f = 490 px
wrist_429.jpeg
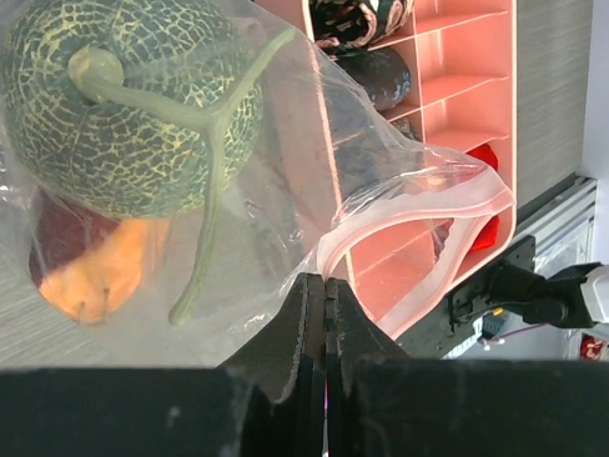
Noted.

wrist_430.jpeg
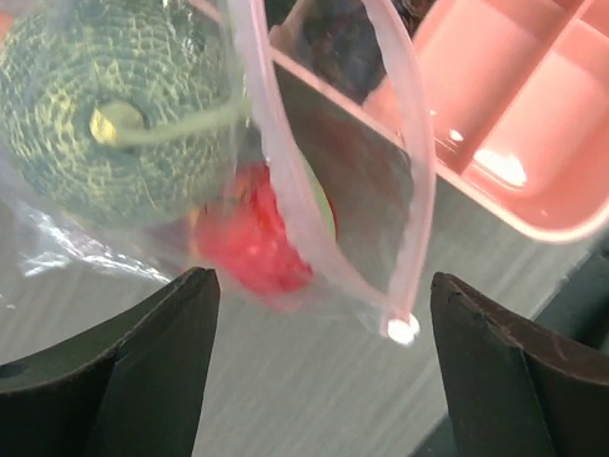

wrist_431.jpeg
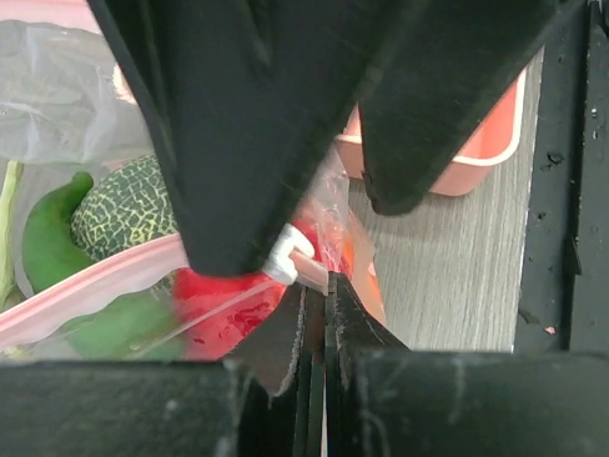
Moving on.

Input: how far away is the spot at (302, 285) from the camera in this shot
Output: 5.1 in
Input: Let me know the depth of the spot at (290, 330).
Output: 3.8 in
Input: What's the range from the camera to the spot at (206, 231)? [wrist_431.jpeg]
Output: 3.1 in
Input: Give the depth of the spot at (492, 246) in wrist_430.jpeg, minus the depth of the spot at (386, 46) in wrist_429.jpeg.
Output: -2.6 in
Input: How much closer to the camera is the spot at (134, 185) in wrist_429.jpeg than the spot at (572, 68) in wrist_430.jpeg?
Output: 1.8 in
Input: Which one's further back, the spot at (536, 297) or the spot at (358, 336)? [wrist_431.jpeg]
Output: the spot at (536, 297)
